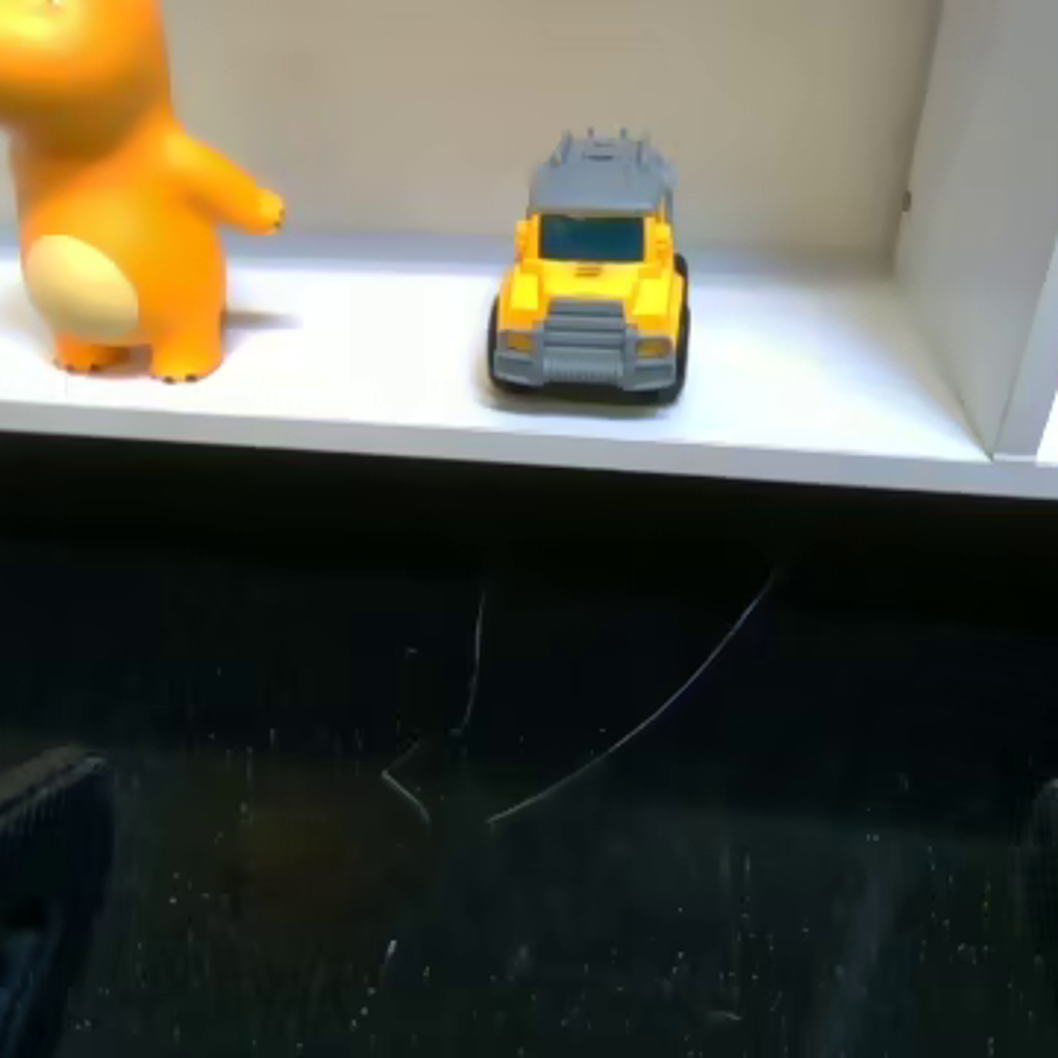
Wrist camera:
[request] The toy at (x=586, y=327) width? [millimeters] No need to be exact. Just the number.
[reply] 54
